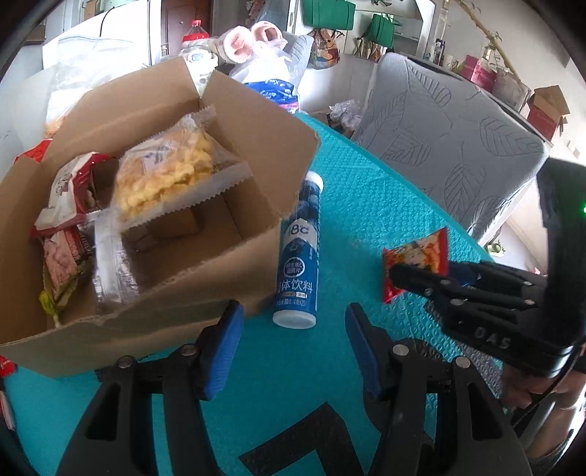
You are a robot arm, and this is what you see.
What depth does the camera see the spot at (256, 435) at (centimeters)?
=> 10.2cm.
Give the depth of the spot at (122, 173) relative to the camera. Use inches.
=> 4.7in.
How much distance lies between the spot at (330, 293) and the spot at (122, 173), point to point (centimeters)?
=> 18.1cm.
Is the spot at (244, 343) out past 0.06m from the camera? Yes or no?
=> Yes.
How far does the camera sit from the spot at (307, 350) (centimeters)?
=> 14.1cm.
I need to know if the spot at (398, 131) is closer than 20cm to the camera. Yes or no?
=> No.
